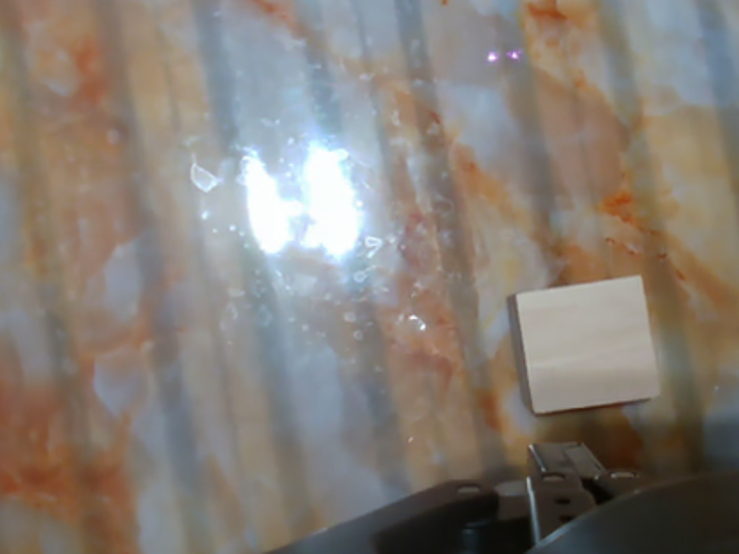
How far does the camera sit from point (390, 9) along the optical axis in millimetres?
370

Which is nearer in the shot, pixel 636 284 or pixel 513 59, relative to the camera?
pixel 636 284

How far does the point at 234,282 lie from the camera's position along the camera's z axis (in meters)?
0.371

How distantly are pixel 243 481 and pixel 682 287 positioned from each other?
0.218 meters

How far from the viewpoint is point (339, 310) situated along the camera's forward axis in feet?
1.205

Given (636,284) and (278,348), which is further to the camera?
(278,348)

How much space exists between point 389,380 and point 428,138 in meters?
0.112

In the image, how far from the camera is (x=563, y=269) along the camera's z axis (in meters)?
0.362

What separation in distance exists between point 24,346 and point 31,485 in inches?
2.44

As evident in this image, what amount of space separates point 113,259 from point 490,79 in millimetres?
190

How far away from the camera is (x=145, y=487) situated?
0.370m

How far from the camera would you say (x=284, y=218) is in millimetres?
370

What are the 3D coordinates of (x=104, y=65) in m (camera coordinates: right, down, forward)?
(-0.120, -0.096, 0.377)

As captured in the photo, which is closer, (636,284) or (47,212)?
(636,284)

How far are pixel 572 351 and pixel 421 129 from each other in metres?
0.125

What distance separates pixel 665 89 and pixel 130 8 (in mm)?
247

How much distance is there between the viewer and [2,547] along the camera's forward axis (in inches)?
14.66

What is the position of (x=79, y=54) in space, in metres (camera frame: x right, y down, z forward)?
(-0.132, -0.101, 0.378)

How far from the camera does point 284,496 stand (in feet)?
1.201

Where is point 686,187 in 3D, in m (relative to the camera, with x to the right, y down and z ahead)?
(0.145, -0.041, 0.359)

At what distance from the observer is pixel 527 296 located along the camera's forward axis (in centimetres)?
31.6
